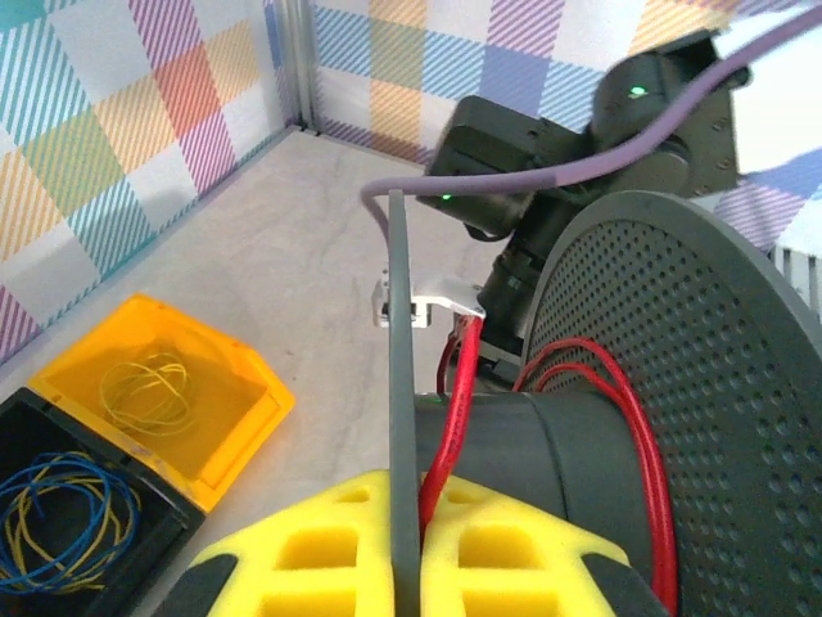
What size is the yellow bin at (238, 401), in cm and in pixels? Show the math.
True size ≈ 18.5 cm
Opposite edges: (90, 332), (256, 450)
Size in pixels = √((256 - 90)² + (450 - 332)²) = 204 px
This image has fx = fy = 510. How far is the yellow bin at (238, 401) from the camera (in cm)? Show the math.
Depth = focal length × true size / size in pixels = 510 × 18.5 / 204 = 46.2 cm
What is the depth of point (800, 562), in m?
0.08
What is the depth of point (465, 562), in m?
0.07
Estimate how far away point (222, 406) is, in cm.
48.6
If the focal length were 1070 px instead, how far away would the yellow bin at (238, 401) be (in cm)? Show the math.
Depth = focal length × true size / size in pixels = 1070 × 18.5 / 204 = 97.0 cm
